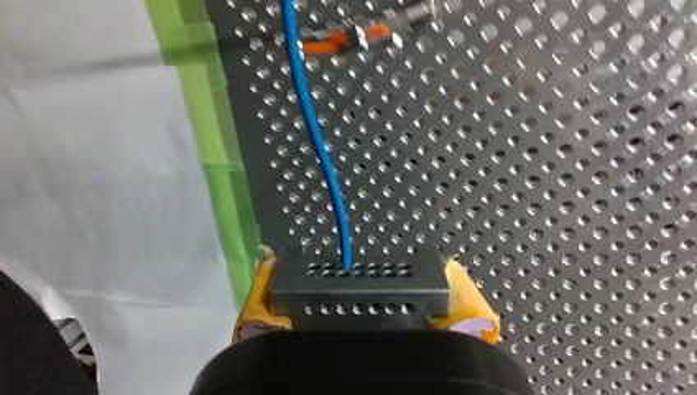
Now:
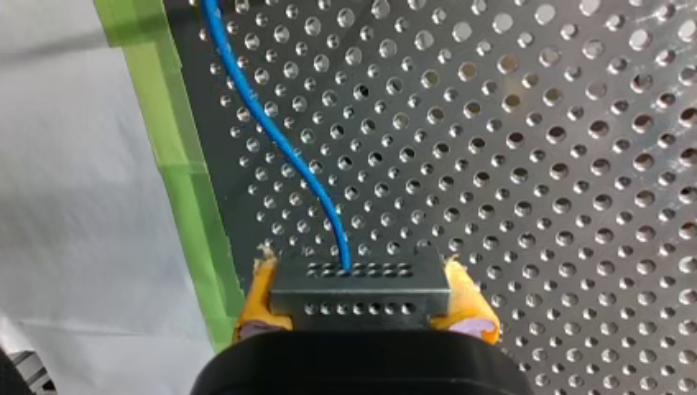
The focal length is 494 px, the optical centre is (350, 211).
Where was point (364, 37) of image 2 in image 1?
[380, 69]
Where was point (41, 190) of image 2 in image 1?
[93, 179]
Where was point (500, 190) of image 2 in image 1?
[486, 194]
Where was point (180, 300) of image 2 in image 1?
[212, 277]
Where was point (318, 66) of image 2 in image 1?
[341, 90]
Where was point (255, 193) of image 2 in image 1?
[283, 189]
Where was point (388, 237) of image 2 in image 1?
[393, 230]
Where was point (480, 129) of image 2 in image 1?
[471, 146]
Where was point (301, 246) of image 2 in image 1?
[320, 234]
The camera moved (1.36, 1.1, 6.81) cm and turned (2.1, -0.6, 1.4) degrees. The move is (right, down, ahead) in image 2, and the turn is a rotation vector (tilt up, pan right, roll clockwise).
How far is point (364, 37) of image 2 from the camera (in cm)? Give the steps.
In image 1: (380, 69)
Lens distortion: small
Corrected for the turn = (380, 69) rotated by (-2.1, 0.6, -1.4) degrees = (382, 88)
Parallax in y = 88 - 37 = 51 px
Pixels from centre = 88 - 211 = -123 px
Depth = (focal length · move down - pixels from centre · move ahead) / parallax = (494 · 1.1 - (-123) · 6.81) / 51 = (543.4 - (-837.63)) / 51 = 1381.03 / 51 = 27.1 cm
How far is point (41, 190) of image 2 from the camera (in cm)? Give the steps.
In image 1: (93, 179)
Lens distortion: small
Corrected for the turn = (93, 179) rotated by (-2.1, 0.6, -1.4) degrees = (99, 203)
Parallax in x = 99 - 41 = 58 px
Pixels from centre = 99 - 350 = -251 px
Depth = (focal length · move right - pixels from centre · move ahead) / parallax = (494 · 1.36 - (-251) · 6.81) / 58 = (671.84 - (-1709.31)) / 58 = 2381.15 / 58 = 41.1 cm
